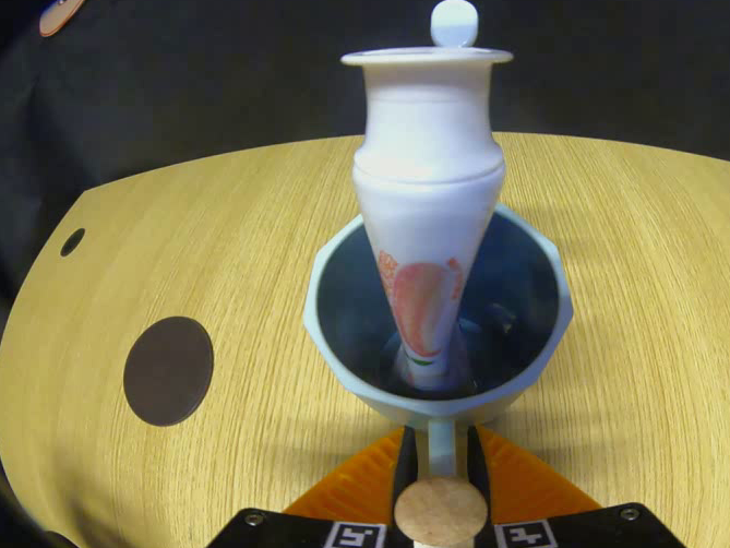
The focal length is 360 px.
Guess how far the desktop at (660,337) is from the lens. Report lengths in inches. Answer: The desktop at (660,337) sits about 6.7 inches away.
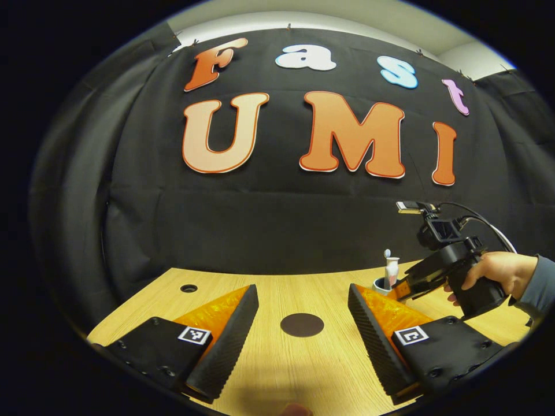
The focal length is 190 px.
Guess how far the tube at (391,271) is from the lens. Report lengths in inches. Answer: The tube at (391,271) sits about 13.3 inches away.
